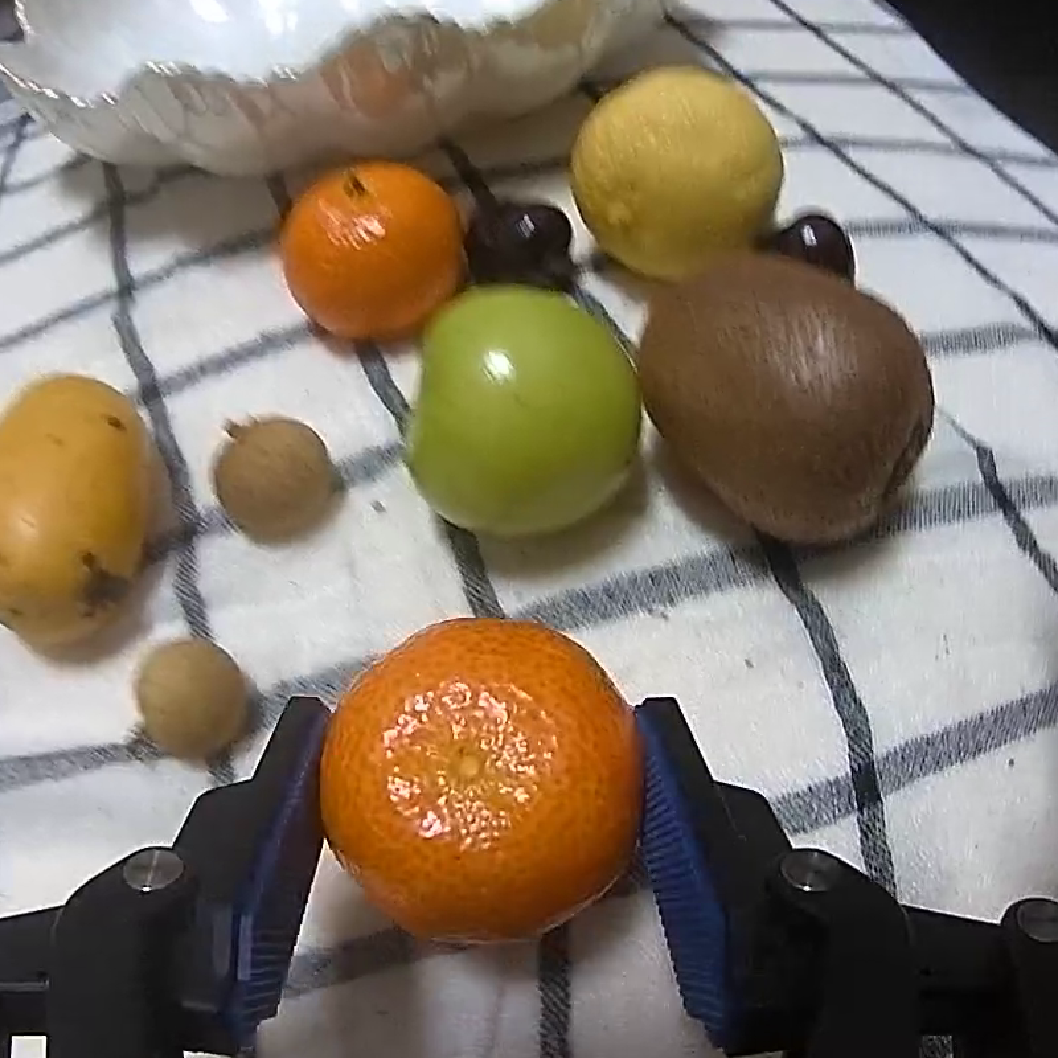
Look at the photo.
Q: After rotating the image 180 degrees, does the tangerine at (478, 761) appear to the left of the kiwi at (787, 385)?
A: no
Q: If the tangerine at (478, 761) were turned to face the kiwi, would it be facing to the left or right in the photo?
A: right
Q: If you rotated this photo by 180 degrees, would the tangerine at (478, 761) be the higher of the two, compared with the kiwi?
A: yes
Q: After turning the picture upside down, would the tangerine at (478, 761) end up nearer the top edge than the kiwi?
A: yes
